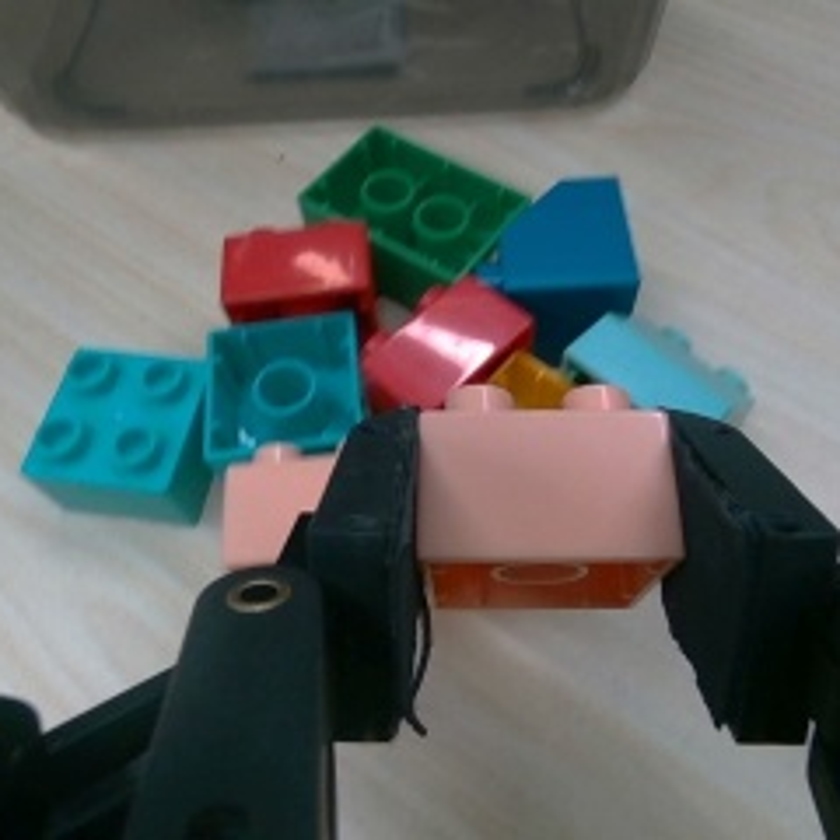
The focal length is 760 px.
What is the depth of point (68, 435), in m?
0.156
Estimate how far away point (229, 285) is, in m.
0.161
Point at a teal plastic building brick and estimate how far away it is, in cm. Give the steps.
Location: (113, 460)
Endpoints: (112, 514), (131, 354)
Apparent size = sqrt((131 - 112)^2 + (514 - 354)^2) = 161 px
Physical size: about 3.5 cm
Depth = focal length * physical size / apparent size = 760 * 3.5 / 161 = 16.5 cm
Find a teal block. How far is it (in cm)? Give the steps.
Location: (628, 355)
Endpoints: (579, 336), (747, 406)
Apparent size = sqrt((747 - 579)^2 + (406 - 336)^2) = 182 px
Physical size: about 3.6 cm
Depth = focal length * physical size / apparent size = 760 * 3.6 / 182 = 15.0 cm
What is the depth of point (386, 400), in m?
0.151
